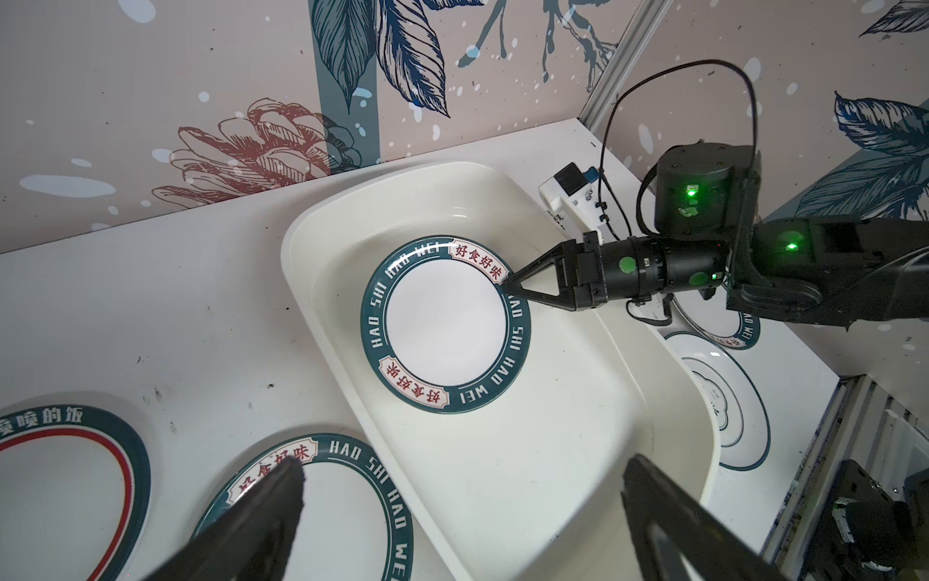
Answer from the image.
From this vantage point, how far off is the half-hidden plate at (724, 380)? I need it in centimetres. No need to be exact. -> roughly 50 centimetres
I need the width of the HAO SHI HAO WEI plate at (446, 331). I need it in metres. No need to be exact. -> roughly 0.16 metres
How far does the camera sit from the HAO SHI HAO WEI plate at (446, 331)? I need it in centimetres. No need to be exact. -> roughly 36 centimetres
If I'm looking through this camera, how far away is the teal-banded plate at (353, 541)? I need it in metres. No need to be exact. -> roughly 0.30 metres
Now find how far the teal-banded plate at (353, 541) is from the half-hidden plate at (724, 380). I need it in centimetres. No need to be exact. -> roughly 54 centimetres
